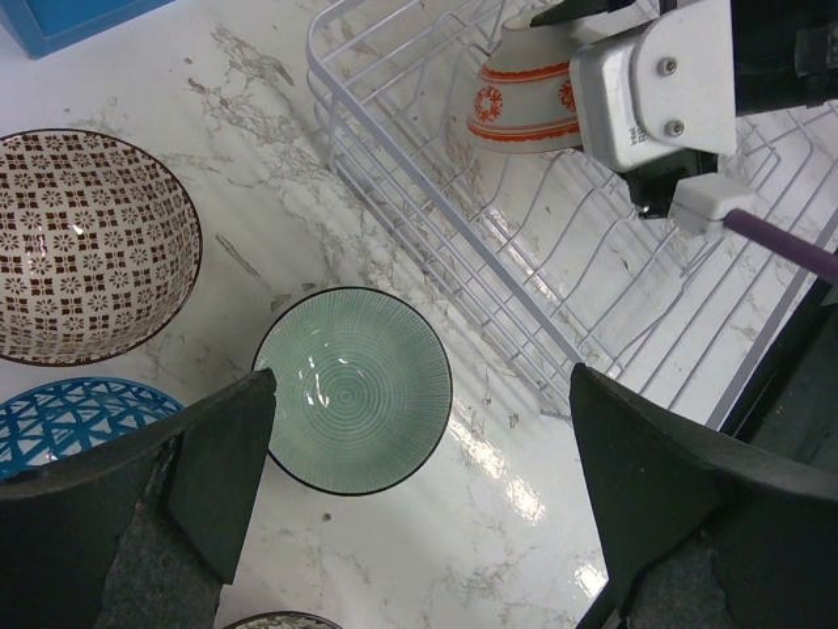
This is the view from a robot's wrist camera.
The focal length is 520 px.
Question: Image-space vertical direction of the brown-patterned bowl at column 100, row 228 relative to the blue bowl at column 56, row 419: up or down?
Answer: up

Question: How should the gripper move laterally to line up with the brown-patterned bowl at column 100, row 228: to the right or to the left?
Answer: left

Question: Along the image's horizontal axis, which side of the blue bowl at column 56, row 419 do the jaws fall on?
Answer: right

